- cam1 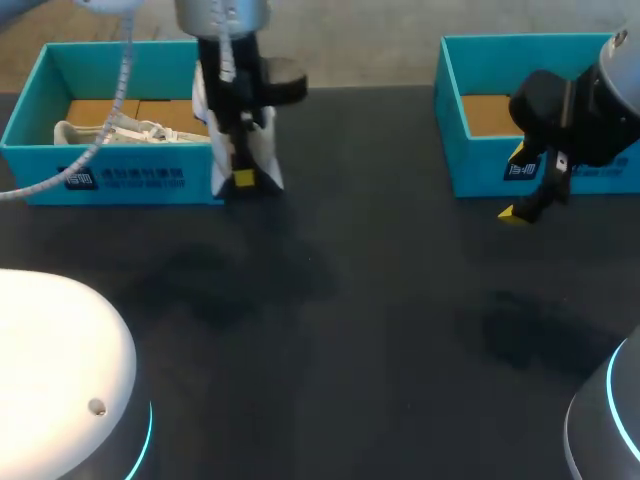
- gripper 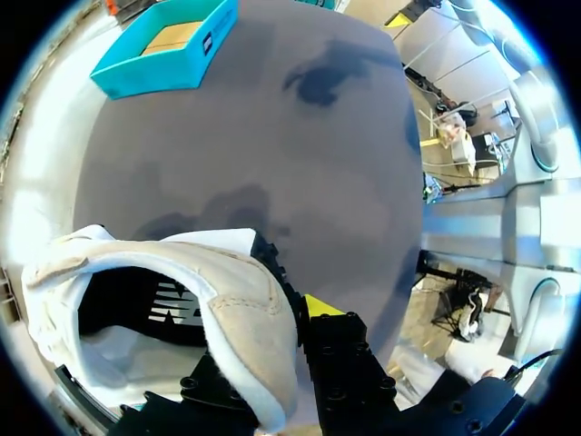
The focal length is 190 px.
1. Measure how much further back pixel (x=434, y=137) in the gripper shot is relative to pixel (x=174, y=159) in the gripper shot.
114.8 cm
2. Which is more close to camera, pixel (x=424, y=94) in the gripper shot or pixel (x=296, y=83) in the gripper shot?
Pixel (x=296, y=83) in the gripper shot
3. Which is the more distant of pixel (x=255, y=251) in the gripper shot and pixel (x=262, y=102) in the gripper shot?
Pixel (x=262, y=102) in the gripper shot
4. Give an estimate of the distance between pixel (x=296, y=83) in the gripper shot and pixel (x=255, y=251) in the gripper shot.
45.1 cm
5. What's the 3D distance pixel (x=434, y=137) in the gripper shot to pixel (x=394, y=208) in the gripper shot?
188.7 cm
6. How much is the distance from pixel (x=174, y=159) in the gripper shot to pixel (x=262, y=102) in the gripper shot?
22.9 cm
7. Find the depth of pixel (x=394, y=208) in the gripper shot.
43.5 cm
